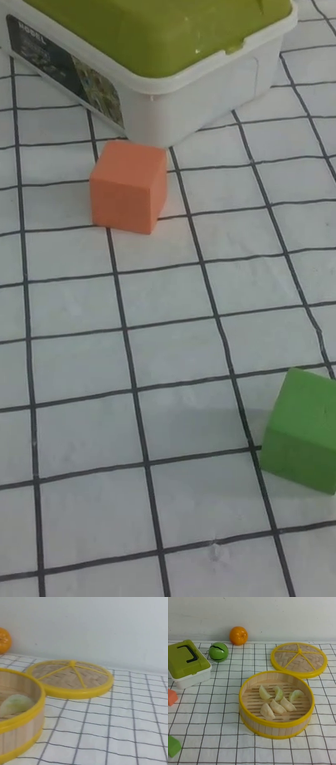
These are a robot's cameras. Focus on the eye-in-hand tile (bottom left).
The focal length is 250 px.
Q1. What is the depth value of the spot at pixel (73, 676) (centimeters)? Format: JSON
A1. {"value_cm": 60.4}

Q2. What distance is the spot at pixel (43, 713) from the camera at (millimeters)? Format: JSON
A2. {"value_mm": 417}

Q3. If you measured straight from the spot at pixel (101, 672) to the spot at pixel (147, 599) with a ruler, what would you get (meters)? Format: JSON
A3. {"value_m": 0.226}

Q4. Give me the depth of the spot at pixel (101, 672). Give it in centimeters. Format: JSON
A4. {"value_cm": 63.4}

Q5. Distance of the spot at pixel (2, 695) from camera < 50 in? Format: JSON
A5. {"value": true}

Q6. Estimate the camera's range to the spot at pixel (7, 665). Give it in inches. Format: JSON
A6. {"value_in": 26.9}

